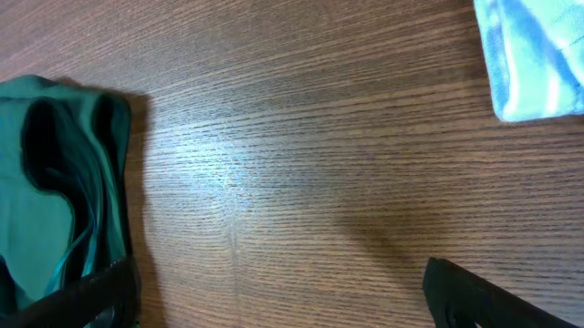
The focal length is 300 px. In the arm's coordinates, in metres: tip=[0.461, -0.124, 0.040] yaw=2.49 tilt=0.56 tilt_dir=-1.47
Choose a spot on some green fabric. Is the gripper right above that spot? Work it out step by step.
Green fabric: pixel (64, 122)
Spot straight below the gripper: (331, 233)
Gap right in the image ≈ -0.164 m
Gap up in the image ≈ 0.057 m
Image right, in the arm's axes = (cos(yaw), sin(yaw)) = (cos(2.49), sin(2.49)) = (-0.795, 0.606)
Image up, in the arm's axes = (-sin(yaw), cos(yaw)) = (-0.606, -0.795)
Move = gap right × image right + gap up × image up = -0.164 × (-0.795, 0.606) + 0.057 × (-0.606, -0.795) = (0.096, -0.145) m
Goal = tip + move = (0.461, -0.124) + (0.096, -0.145) = (0.557, -0.269) m
Distance to move = √(0.096² + (-0.145)²) = 0.174 m
Lined up (within 0.02 m)? 0.174 ≥ 0.02, so no
